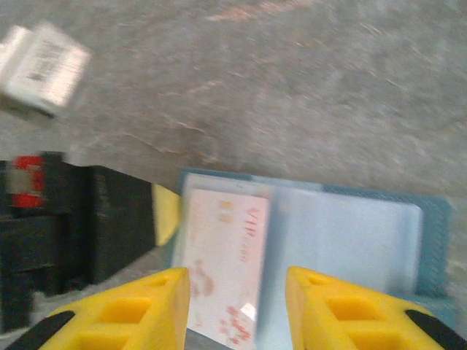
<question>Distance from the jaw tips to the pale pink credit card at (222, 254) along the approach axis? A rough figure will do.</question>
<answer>roughly 6 centimeters</answer>
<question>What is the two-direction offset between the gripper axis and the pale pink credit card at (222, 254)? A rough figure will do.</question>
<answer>1 centimeter left, then 4 centimeters down</answer>
